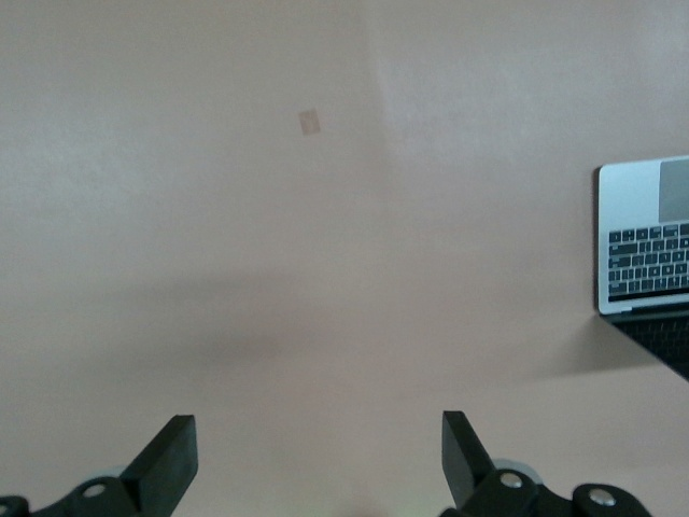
Measured in 3D, the distance from point (64, 269) to point (69, 404) is 0.208 m.
Of point (69, 404) and point (655, 74), the more remote from the camera is point (69, 404).
In this image, the depth of point (64, 269) is roughly 0.585 m.
